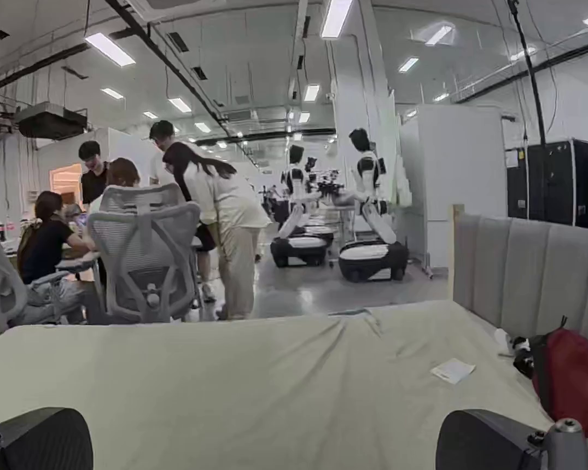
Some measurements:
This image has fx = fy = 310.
Input: Determine whether the point at 310,441 is located at a distance greater than 1.2 metres from the camera.
Output: no
Input: From where the camera stands, is the point at 296,171 or the point at 316,90 closer? Reply in plain English.
Output: In the depth comparison of the point at 296,171 and the point at 316,90, the closer one is the point at 296,171.
Input: The point at 31,276 to the point at 316,90, how far? Reply in plain English.
Output: The distance of the point at 31,276 from the point at 316,90 is about 6.74 metres.
Input: How far are the point at 461,343 and the point at 106,433 from each other? Reply in plain English.
Output: The straight-line distance between the point at 461,343 and the point at 106,433 is 0.95 metres.
Input: Guess how far the point at 461,343 is from the lens. Reply in plain English.
Output: Along the camera's viewing axis, the point at 461,343 is 0.80 metres out.
Input: how far is it the point at 310,441 to the point at 296,171
Reply in plain English.
Output: The vector from the point at 310,441 to the point at 296,171 has a length of 3.53 metres.
